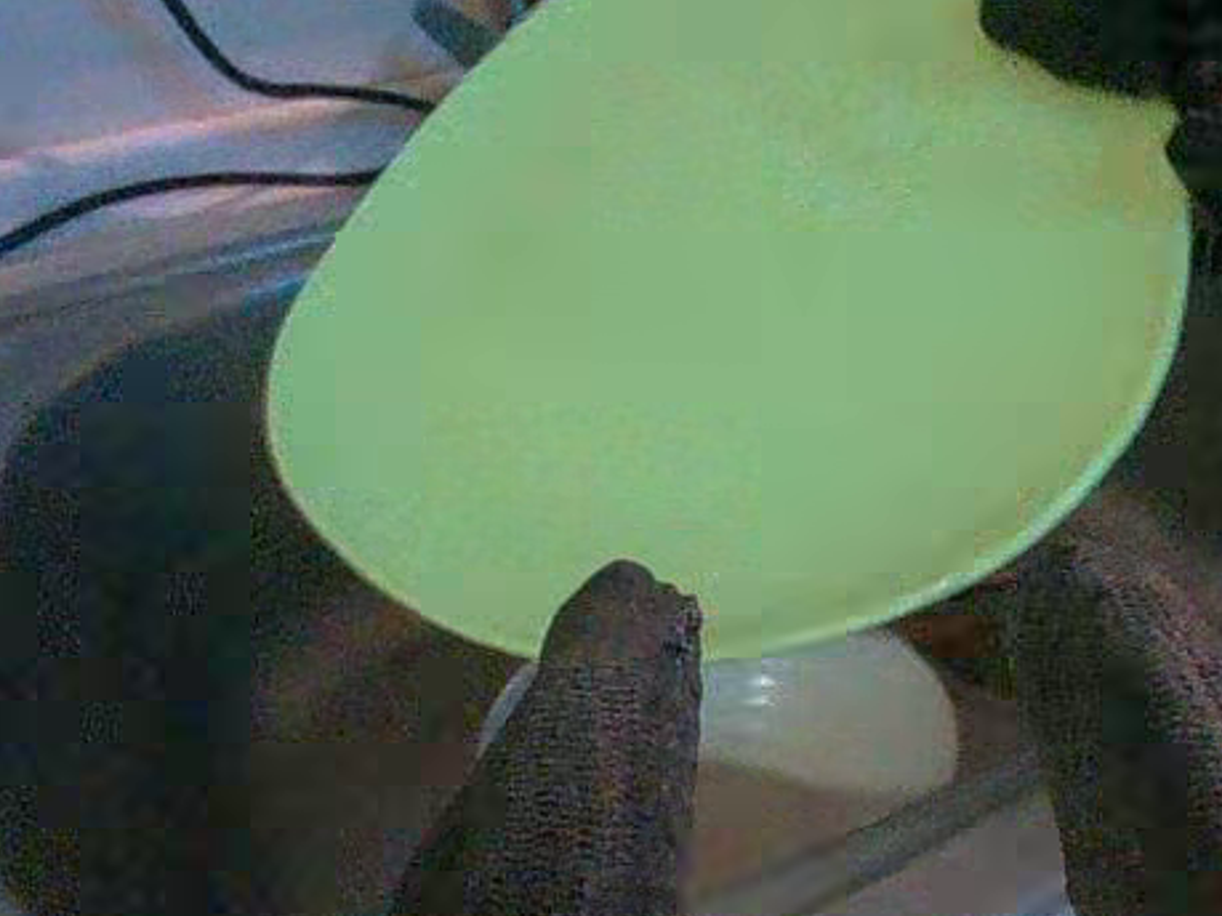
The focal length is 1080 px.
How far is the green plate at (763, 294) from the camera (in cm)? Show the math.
Actual span ≈ 17.7 cm
Edge pixels: (414, 606), (1023, 64)
Span in pixels = √((1023 - 414)² + (606 - 64)²) = 815 px
Distance = focal length × actual span / span in pixels = 1080 × 17.7 / 815 = 23.5 cm
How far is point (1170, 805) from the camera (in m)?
0.07
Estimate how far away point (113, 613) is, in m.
0.33
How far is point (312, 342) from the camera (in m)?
0.27
